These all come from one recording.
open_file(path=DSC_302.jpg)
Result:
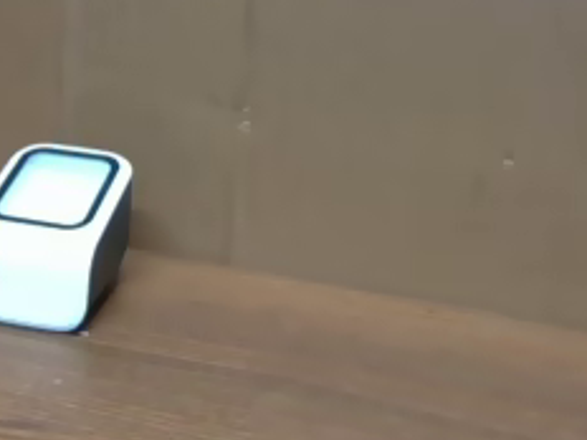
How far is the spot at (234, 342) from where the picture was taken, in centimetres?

53.1 centimetres

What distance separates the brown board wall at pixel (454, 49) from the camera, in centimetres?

56.8 centimetres

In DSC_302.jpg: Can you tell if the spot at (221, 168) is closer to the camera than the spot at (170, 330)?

no

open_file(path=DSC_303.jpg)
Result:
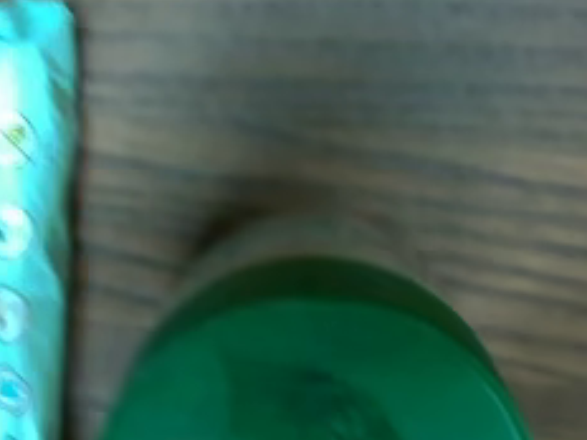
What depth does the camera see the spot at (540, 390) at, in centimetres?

19.8 centimetres

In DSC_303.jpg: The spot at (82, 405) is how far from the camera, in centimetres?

19.9 centimetres

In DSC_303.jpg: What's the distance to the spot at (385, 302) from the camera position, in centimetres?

10.3 centimetres

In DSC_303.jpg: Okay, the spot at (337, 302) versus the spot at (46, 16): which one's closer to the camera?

the spot at (337, 302)

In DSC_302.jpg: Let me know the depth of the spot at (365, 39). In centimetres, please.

57.8 centimetres

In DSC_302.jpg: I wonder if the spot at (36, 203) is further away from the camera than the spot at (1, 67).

no

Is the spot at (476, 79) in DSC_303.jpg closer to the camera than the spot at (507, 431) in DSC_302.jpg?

yes

